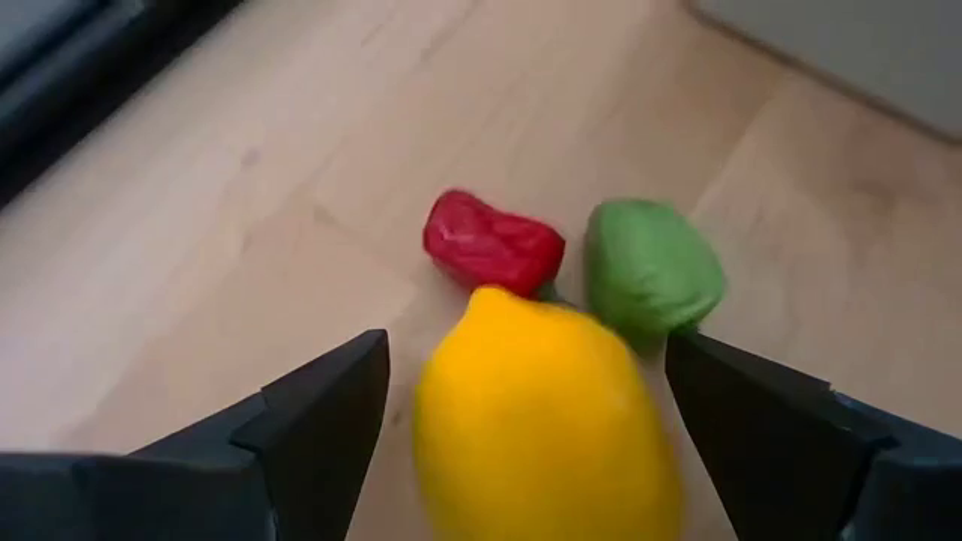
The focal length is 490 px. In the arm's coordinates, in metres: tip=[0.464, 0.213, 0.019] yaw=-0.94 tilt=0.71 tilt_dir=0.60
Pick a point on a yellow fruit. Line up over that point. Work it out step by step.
Yellow fruit: pixel (544, 421)
Spot straight below the gripper: (530, 360)
Offset right in the image ≈ -0.001 m
Offset up in the image ≈ -0.015 m
Image right, in the arm's axes = (cos(yaw), sin(yaw)) = (cos(-0.94), sin(-0.94)) = (0.590, -0.808)
Image up, in the arm's axes = (-sin(yaw), cos(yaw)) = (0.808, 0.590)
Move = offset right × image right + offset up × image up = -0.001 × (0.590, -0.808) + (-0.015) × (0.808, 0.590) = (-0.013, -0.008) m
Target = tip + move = (0.464, 0.213) + (-0.013, -0.008) = (0.451, 0.205) m
Length of the move = √((-0.013)² + (-0.008)²) = 0.015 m
Lined up before the move (within 0.02 m)? 0.015 < 0.02, so yes
